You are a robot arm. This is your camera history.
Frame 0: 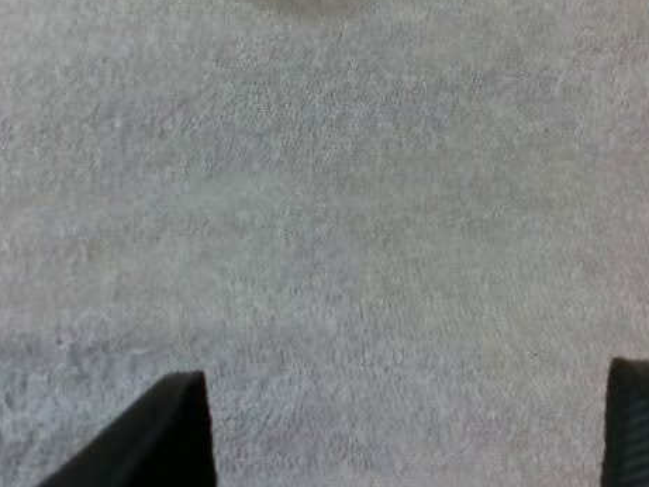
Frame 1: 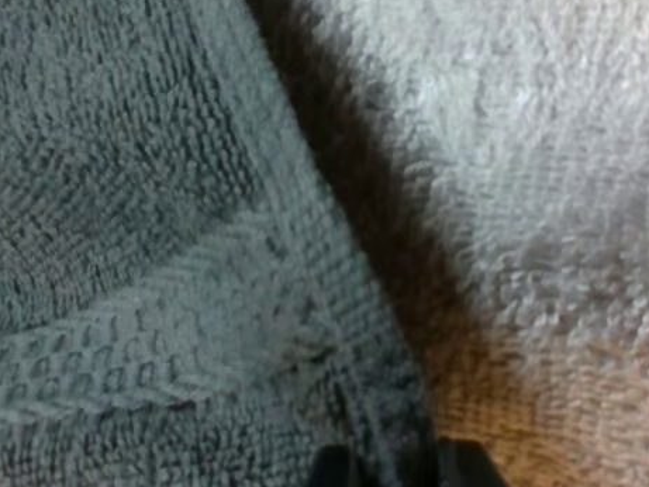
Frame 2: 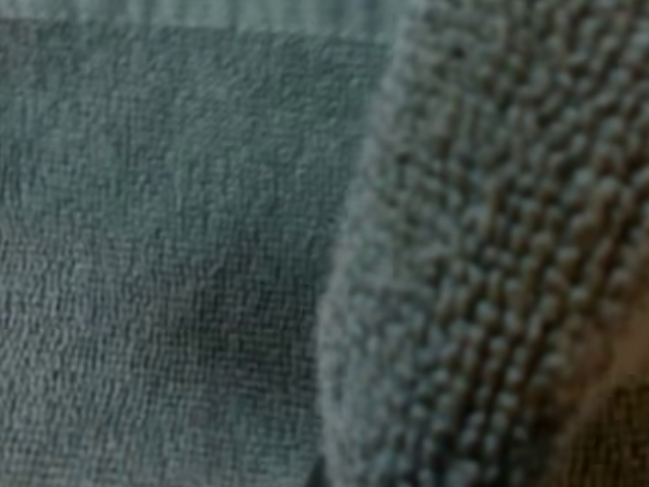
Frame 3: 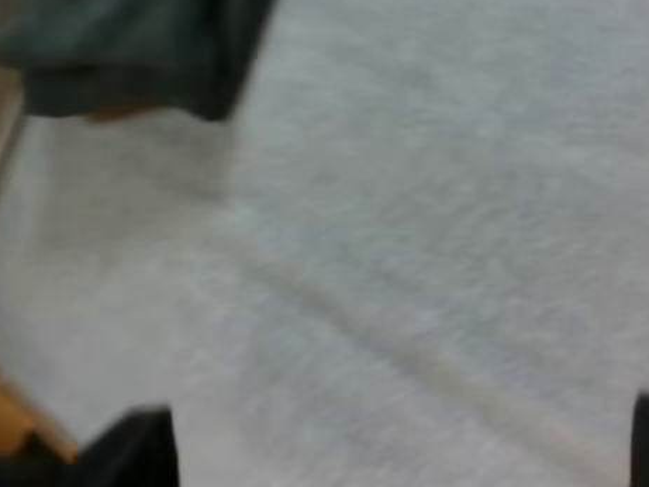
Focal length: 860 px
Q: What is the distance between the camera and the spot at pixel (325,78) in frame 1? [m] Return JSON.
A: {"estimate_m": 0.142}
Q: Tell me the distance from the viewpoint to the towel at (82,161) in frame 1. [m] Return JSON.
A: {"estimate_m": 0.146}
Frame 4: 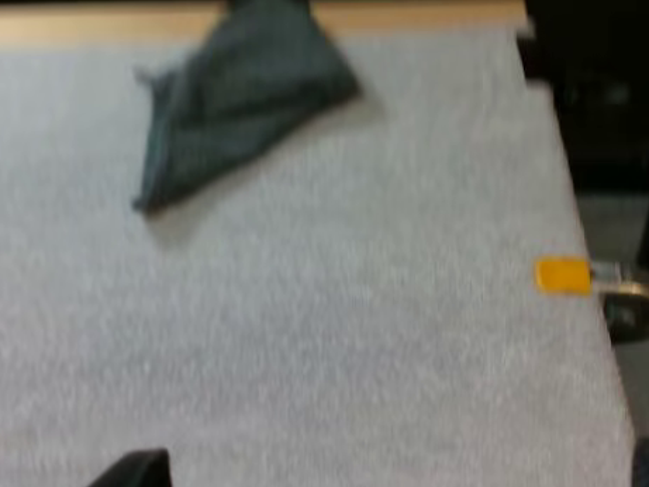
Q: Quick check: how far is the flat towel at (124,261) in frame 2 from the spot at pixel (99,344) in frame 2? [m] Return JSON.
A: {"estimate_m": 0.016}
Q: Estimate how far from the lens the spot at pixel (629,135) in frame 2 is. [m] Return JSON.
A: {"estimate_m": 0.069}
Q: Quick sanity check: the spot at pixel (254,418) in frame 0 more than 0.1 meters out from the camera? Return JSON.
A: {"estimate": true}
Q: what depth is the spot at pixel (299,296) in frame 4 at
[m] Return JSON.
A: {"estimate_m": 0.429}
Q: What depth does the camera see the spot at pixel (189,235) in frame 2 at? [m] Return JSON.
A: {"estimate_m": 0.160}
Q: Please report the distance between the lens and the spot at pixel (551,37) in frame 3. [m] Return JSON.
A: {"estimate_m": 0.395}
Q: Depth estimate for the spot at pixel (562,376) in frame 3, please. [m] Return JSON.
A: {"estimate_m": 0.371}
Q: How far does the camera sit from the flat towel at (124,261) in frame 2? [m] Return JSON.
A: {"estimate_m": 0.164}
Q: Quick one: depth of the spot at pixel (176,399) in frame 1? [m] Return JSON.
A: {"estimate_m": 0.136}
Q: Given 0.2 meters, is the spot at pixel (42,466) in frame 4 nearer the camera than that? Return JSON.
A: {"estimate": false}
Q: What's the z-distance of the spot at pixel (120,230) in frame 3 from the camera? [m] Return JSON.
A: {"estimate_m": 0.563}
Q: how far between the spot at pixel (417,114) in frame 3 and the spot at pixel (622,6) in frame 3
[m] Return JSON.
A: {"estimate_m": 0.111}
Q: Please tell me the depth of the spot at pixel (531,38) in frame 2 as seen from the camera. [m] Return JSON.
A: {"estimate_m": 0.072}
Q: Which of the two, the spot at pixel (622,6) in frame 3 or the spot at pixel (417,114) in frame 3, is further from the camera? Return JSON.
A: {"estimate": "spot at pixel (417,114) in frame 3"}
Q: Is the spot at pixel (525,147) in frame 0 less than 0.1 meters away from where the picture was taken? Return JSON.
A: {"estimate": false}
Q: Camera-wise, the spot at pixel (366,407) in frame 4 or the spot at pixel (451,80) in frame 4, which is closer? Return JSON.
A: {"estimate": "spot at pixel (366,407) in frame 4"}
